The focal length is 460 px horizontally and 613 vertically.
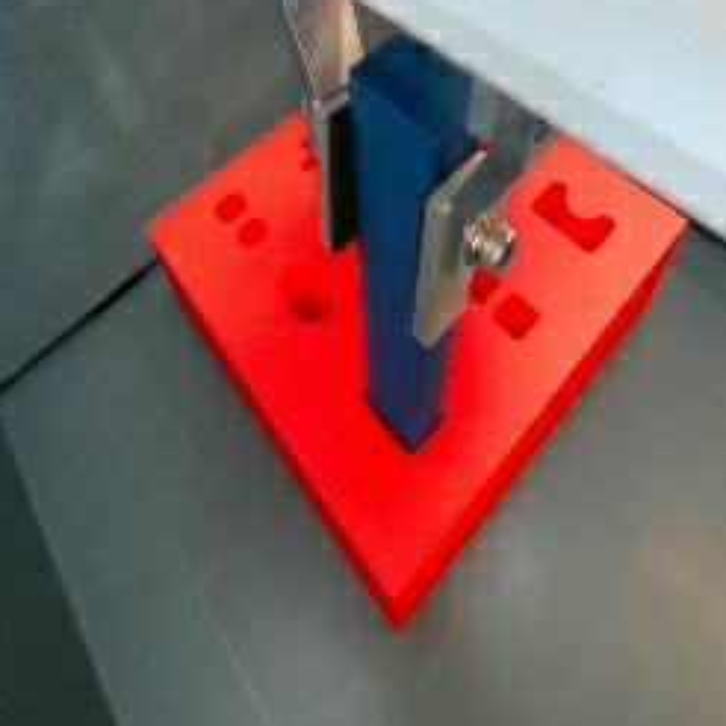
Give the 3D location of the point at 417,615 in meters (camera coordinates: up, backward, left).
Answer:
(-0.092, -0.225, -0.027)

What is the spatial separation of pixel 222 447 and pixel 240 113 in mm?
213

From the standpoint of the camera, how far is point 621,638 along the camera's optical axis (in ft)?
0.70

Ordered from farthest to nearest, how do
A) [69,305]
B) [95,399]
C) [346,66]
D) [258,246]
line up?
[69,305] > [95,399] > [258,246] > [346,66]

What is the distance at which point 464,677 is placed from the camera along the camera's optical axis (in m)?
0.21

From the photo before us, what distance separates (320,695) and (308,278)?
16.2 centimetres

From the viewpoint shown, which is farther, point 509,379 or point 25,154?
point 25,154

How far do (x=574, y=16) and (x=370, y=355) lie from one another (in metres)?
0.13

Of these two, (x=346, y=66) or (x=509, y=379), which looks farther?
(x=509, y=379)

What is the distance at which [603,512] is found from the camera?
0.786 feet

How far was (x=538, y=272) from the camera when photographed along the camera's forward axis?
0.25 m

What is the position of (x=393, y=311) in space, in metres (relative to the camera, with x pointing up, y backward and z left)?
(0.013, -0.160, -0.011)

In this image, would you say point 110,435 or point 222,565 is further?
point 110,435

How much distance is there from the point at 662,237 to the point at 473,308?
0.368 feet

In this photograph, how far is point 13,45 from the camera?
0.30 meters

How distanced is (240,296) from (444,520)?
145 mm

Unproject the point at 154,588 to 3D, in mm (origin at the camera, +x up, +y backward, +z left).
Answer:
(-89, -241, 110)

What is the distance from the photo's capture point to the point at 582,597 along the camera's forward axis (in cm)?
22.3

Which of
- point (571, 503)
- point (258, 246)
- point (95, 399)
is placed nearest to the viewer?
point (571, 503)

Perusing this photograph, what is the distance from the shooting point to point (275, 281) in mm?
262

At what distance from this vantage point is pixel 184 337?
12.40 inches

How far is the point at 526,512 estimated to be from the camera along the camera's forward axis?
0.24 meters

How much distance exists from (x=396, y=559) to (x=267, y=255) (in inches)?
6.03
